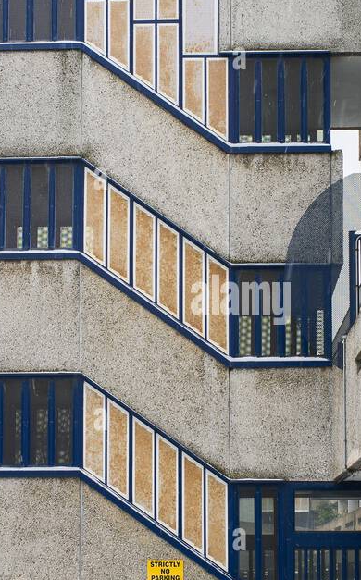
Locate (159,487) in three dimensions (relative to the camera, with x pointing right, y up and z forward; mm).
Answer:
(-284, -2686, 17091)

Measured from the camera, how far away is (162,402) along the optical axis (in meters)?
17.3

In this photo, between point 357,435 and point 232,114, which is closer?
point 357,435

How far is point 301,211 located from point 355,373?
3807mm

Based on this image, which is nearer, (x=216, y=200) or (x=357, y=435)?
(x=357, y=435)

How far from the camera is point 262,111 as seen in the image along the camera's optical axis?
17.7 metres

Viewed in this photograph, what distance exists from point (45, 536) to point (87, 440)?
4.57ft

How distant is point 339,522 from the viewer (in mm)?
16971

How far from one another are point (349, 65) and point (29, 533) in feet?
25.9

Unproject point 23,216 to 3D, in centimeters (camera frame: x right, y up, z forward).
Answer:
(-220, 102, 1792)

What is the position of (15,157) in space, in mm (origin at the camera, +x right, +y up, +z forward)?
(-2305, 1846, 17911)

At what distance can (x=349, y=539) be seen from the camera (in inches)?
660

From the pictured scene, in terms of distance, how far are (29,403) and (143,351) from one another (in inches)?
68.9

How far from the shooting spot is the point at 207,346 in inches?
680

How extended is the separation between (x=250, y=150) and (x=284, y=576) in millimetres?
5807

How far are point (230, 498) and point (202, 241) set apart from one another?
11.6 feet

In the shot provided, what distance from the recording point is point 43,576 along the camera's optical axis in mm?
16944

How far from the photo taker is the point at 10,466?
56.8ft

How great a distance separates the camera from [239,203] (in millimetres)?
17437

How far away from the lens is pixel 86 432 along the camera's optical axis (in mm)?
17280

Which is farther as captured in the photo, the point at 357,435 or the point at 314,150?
the point at 314,150
